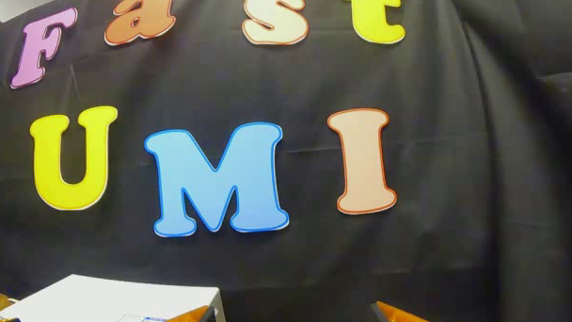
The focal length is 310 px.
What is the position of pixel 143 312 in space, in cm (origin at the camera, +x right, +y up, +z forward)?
(-24.9, -28.8, 41.3)

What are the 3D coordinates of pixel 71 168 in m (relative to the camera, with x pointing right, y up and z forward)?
(-0.578, -0.008, 0.663)

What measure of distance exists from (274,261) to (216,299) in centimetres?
19.0

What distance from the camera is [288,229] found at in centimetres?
68.1

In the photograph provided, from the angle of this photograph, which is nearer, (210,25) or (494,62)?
(494,62)

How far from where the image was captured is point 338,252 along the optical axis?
674mm

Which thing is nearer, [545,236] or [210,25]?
[545,236]

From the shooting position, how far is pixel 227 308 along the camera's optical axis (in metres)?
0.658

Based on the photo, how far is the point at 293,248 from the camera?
0.677 metres

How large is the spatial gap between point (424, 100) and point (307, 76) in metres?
0.308

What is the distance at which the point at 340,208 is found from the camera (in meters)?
0.684

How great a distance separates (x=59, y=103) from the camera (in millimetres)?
674

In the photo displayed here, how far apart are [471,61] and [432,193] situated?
431 mm

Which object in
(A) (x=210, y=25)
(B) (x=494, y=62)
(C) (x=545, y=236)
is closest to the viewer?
(C) (x=545, y=236)

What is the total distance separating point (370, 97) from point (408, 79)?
12.6cm

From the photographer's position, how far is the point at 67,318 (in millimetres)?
340

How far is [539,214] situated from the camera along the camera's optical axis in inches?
18.01

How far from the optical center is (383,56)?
2.377 ft

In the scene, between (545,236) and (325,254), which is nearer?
(545,236)

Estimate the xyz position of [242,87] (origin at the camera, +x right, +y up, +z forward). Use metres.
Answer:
(-0.106, 0.205, 0.709)

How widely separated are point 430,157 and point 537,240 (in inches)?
13.90

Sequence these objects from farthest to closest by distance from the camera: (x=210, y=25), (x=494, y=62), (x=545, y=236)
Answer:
(x=210, y=25) → (x=494, y=62) → (x=545, y=236)

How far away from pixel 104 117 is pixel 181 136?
0.233m
